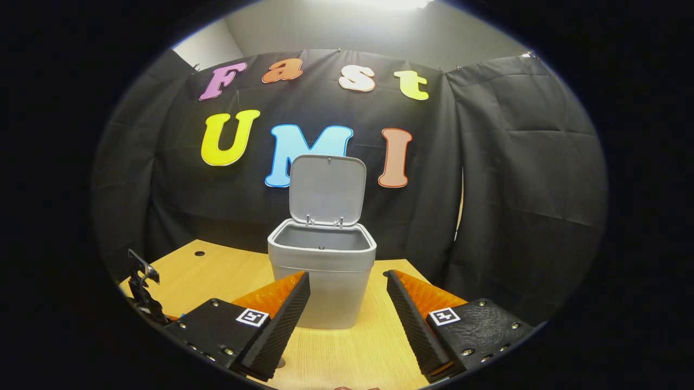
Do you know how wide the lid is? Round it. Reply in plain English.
To fit around the lid, the fingers should spread 19 cm.
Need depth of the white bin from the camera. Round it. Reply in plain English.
The camera is separated from the white bin by 47 cm.
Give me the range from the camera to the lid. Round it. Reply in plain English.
From the viewpoint of this photo, the lid is 43 cm away.
